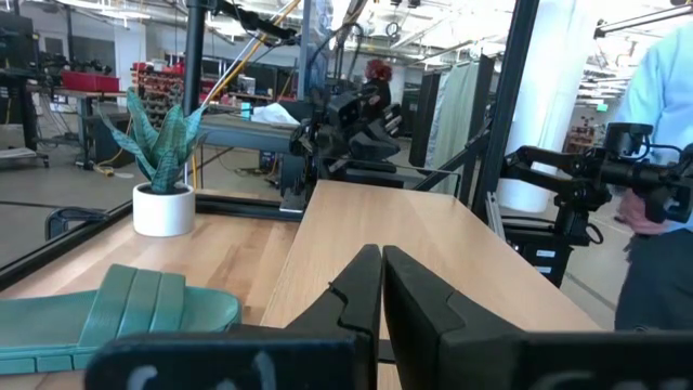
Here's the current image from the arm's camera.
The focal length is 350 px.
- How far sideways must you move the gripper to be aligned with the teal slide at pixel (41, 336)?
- Left by 10.7 in
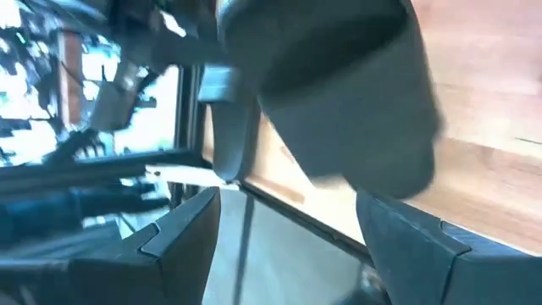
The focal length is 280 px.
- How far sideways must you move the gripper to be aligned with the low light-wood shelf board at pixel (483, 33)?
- Right by 6.4 in
